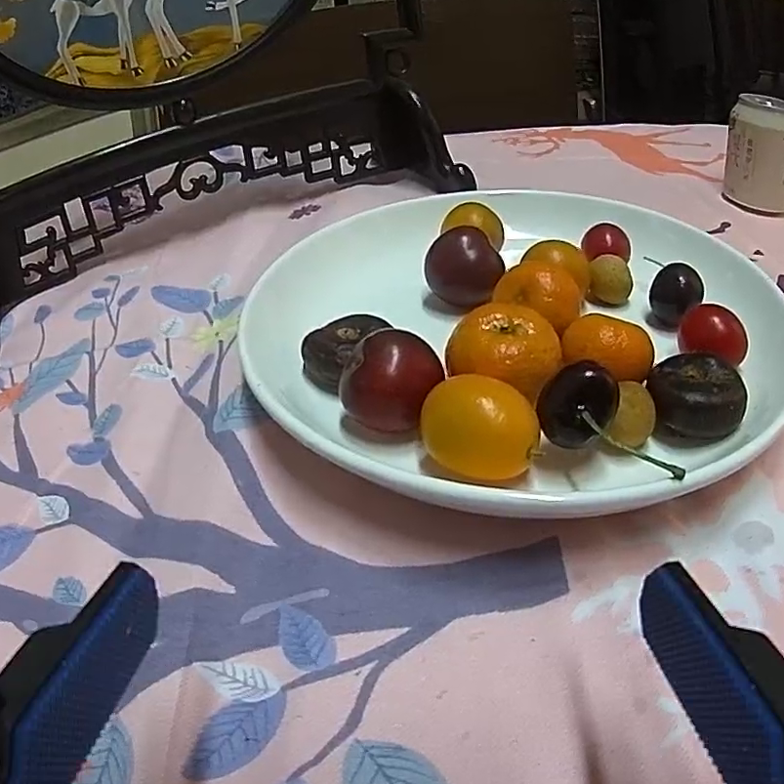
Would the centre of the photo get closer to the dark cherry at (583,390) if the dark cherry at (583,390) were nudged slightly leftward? yes
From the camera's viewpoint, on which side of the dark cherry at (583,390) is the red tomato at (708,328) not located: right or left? left
